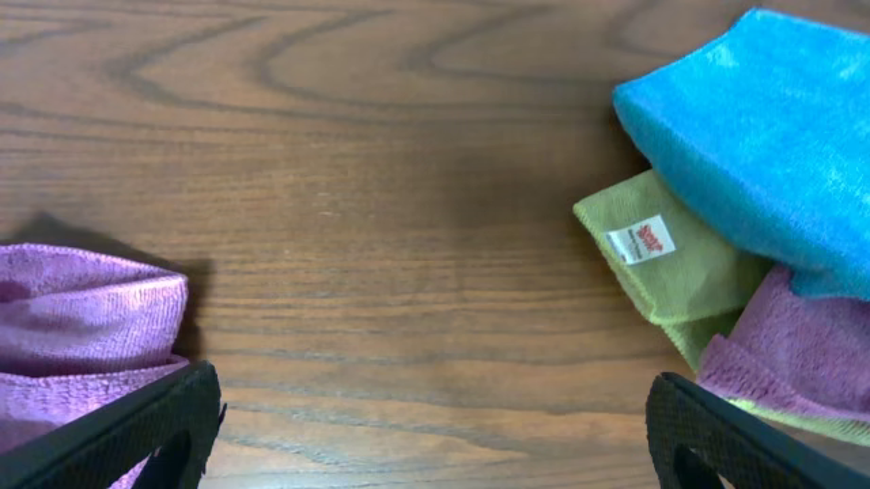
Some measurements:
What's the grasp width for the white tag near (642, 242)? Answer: 2.8 centimeters
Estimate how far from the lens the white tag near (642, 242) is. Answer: 24.1 centimeters
